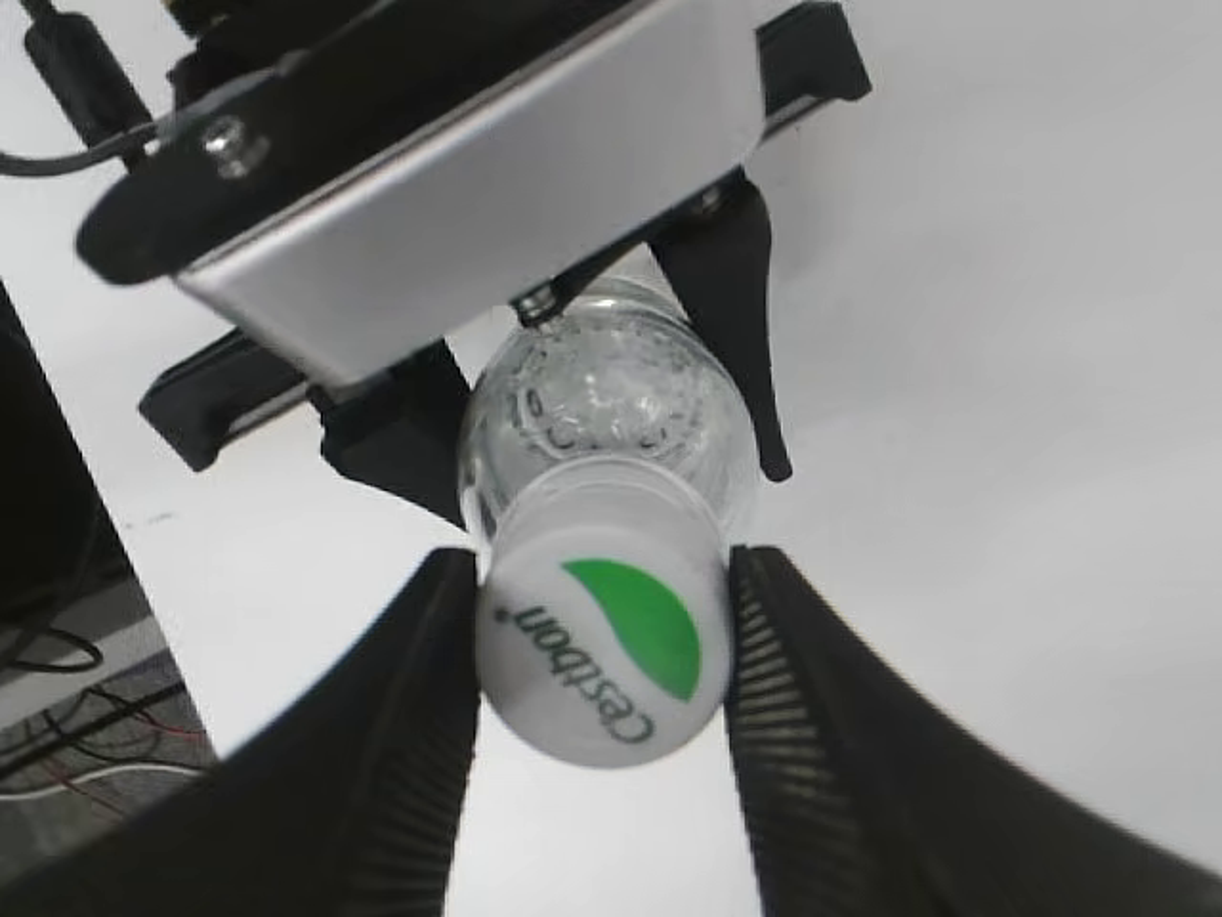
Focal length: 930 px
(1) Ignore everything else; how wide is the cap?
Solution: About 29 millimetres.
(2) How far from the camera would you say the cap is?
Solution: 106 millimetres or so.
